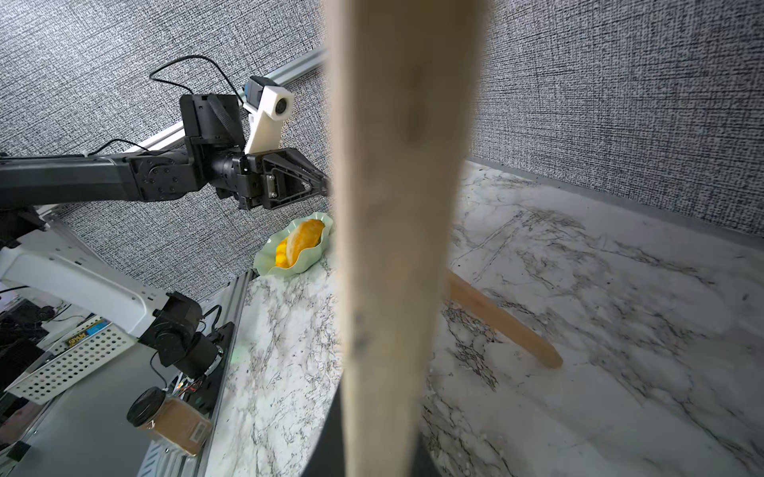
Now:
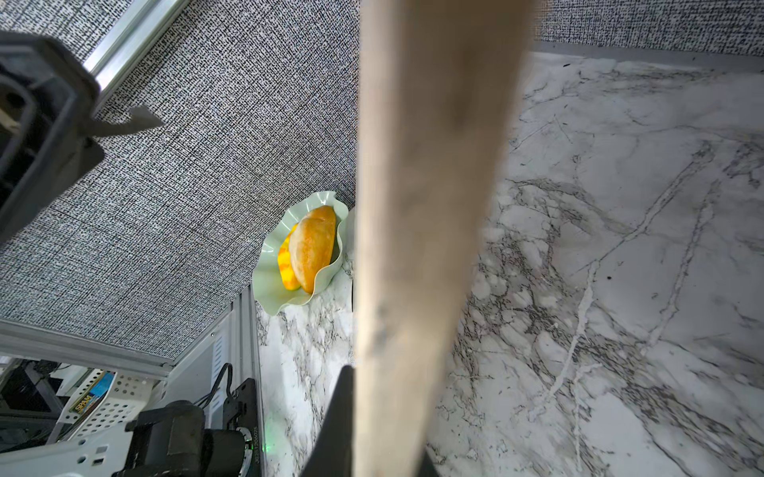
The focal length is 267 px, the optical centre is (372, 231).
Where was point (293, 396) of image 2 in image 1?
[261, 331]
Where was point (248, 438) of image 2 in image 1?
[221, 351]
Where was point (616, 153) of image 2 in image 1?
[484, 213]
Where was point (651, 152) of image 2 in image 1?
[499, 214]
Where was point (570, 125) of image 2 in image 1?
[470, 198]
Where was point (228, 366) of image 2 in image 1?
[219, 307]
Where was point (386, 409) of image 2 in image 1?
moved
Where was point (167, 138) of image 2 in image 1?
hidden
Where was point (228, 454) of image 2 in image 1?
[206, 350]
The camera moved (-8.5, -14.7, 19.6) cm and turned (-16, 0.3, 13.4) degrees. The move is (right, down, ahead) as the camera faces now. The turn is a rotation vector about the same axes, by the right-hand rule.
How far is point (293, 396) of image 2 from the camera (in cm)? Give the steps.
Match in image 1: (261, 331)
Lens distortion: small, but non-square pixels can throw off triangulation
Depth by eye ~ 38.9 cm
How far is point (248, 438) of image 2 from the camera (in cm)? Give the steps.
Match in image 1: (221, 351)
Lens distortion: small, but non-square pixels can throw off triangulation
Depth by eye ~ 38.8 cm
